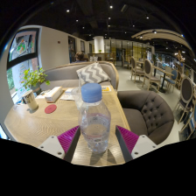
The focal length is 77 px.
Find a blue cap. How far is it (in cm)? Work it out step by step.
Location: (92, 92)
Opposite edges: (81, 93), (101, 93)
Size in the image = 101 − 81 = 20 px
True size ≈ 2.7 cm
Distance = focal length × true size / size in the image = 77 × 2.7 / 20 = 10.4 cm
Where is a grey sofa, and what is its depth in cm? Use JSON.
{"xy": [74, 73], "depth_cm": 149.6}
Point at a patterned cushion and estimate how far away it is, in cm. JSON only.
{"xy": [94, 73], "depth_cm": 123.7}
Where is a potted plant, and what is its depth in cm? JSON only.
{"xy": [35, 80], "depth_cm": 54.7}
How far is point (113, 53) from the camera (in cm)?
487.5
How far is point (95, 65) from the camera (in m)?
1.31
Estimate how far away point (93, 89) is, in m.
0.10
